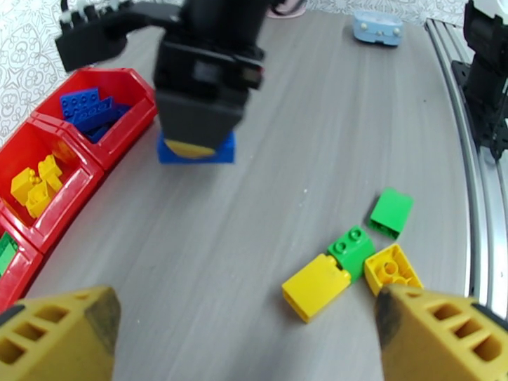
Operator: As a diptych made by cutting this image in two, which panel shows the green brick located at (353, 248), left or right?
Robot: Right
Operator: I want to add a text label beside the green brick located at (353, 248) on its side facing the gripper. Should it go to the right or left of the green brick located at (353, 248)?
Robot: Left
